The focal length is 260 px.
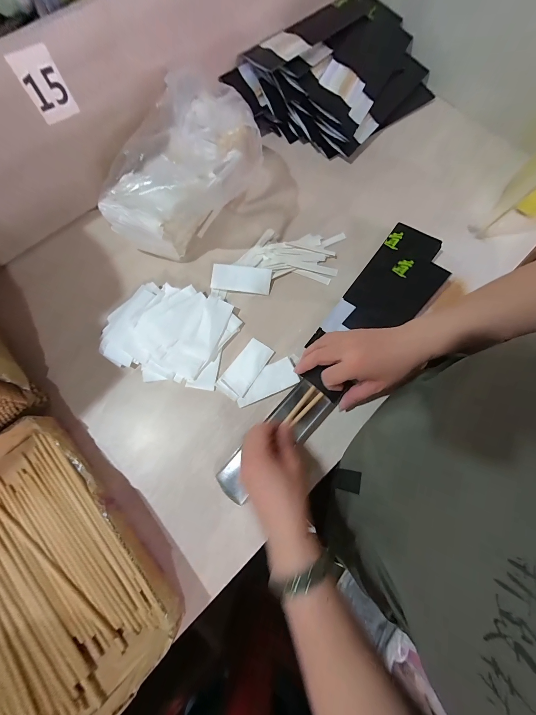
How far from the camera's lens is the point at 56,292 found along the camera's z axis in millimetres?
445

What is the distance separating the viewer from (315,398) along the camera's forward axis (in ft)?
1.191

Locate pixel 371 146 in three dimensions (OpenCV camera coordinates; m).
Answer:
(0.203, -0.417, 0.517)

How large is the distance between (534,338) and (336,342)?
0.177 metres

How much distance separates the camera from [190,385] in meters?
0.401

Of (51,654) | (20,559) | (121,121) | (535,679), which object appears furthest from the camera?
(121,121)

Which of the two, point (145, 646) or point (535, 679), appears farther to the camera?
point (145, 646)

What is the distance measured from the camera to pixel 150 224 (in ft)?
1.255

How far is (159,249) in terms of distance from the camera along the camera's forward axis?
0.432 metres

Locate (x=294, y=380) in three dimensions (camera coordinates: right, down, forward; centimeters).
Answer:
(3.9, 3.5, 39.1)

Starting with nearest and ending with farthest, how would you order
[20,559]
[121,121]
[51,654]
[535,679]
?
[535,679]
[51,654]
[20,559]
[121,121]

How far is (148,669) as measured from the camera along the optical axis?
27.1cm

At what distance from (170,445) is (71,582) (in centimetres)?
18.6

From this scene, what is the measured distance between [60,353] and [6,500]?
0.207 meters

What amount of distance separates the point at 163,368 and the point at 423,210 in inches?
21.87

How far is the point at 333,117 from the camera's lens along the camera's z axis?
0.474 metres

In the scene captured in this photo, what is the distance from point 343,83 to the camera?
1.555 ft

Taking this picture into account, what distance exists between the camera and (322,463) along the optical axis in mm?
370

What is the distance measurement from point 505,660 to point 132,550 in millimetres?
334

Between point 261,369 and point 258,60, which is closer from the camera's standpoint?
point 261,369

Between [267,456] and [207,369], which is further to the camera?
[207,369]

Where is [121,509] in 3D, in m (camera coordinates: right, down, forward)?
(-0.193, 0.201, 0.346)

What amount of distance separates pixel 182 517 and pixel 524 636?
337 mm
